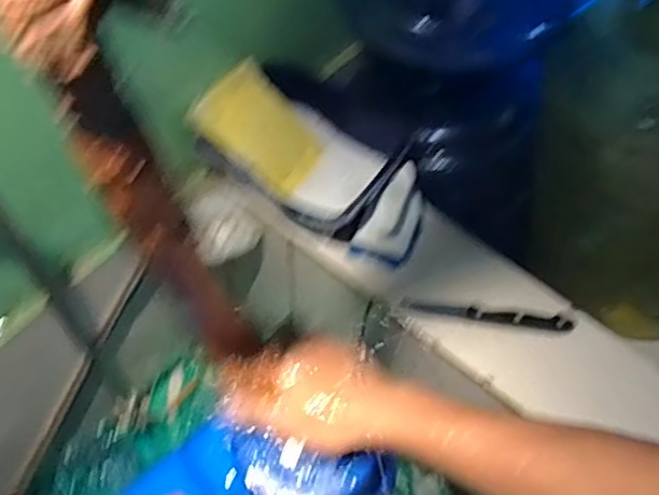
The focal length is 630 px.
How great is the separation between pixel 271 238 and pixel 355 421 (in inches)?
13.26

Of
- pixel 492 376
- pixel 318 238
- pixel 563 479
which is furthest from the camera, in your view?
pixel 318 238

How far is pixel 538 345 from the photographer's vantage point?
0.647 meters

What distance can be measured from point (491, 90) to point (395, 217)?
0.240 metres

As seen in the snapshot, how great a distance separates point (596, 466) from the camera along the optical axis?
0.387 metres

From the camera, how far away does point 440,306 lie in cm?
66.7

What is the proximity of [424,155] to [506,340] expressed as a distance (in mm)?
233

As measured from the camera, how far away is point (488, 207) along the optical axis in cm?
91.4

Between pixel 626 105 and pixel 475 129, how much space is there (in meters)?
0.232

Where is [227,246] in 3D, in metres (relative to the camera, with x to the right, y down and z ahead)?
(-0.118, -0.001, 0.733)

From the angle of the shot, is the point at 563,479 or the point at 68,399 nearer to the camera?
the point at 563,479

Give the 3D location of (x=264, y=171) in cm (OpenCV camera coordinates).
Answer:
(-7.1, -8.2, 68.3)

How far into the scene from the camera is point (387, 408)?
458mm

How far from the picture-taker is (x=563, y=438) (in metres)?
0.405

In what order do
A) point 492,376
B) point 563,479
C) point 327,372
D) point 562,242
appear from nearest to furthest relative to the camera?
point 563,479, point 327,372, point 492,376, point 562,242

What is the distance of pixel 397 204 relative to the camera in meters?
0.665

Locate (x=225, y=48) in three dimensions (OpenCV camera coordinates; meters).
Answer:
(-0.114, -0.218, 0.691)

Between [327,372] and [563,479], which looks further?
[327,372]

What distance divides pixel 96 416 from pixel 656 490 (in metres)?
0.750

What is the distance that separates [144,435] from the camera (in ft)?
3.042

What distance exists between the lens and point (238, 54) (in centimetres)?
69.7

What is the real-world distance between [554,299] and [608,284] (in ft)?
0.770
